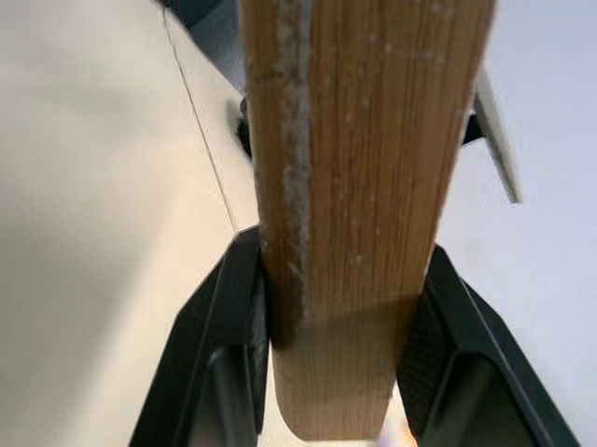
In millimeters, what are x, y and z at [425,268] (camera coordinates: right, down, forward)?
(23, 8, 63)

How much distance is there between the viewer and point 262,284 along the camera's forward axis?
0.070m

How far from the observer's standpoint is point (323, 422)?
0.098m

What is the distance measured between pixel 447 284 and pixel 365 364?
0.026 meters

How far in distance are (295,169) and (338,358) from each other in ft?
0.139

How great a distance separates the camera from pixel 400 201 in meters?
0.058

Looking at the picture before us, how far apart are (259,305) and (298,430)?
0.183 ft

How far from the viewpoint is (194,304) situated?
63 millimetres

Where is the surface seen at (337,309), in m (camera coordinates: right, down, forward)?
(0.008, 0.016, 0.067)

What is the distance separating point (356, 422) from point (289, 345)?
4.1cm

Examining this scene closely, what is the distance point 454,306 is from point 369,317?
15mm

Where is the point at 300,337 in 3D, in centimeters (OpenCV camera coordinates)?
(0.1, 2.3, 7.3)

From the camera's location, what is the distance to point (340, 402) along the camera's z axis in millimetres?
91

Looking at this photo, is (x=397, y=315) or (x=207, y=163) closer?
(x=397, y=315)

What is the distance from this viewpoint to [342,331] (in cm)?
7.0

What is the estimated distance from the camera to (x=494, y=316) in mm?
63

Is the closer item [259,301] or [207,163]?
[259,301]

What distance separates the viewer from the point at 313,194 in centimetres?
5.7

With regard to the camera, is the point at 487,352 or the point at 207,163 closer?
the point at 487,352

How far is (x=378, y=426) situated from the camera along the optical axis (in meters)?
0.102
